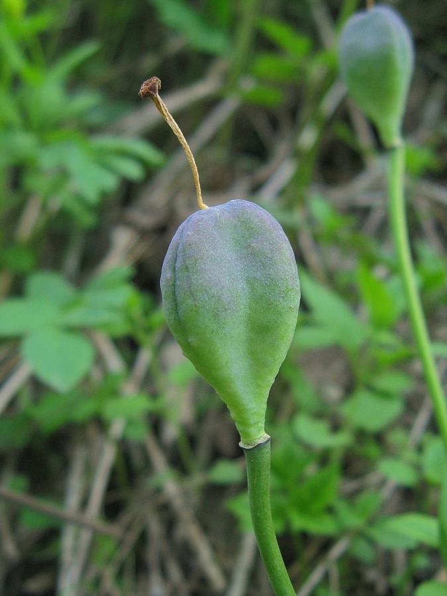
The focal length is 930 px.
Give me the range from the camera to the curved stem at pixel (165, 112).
10.7 centimeters

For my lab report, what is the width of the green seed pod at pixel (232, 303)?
1.5 centimeters

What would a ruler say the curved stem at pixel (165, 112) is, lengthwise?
1.6 centimeters

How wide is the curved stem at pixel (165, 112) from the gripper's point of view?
0.1 centimeters

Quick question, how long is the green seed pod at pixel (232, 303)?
2.7 centimeters

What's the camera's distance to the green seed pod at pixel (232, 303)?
10.4 centimeters

